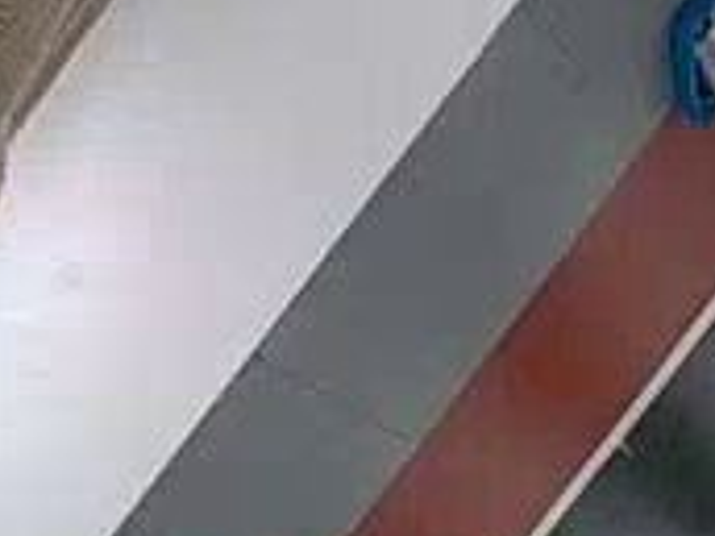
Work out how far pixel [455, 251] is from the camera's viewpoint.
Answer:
1.91 m.
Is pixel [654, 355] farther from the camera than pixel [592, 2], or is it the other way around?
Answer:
Pixel [654, 355].
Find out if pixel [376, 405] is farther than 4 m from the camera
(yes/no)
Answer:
No.
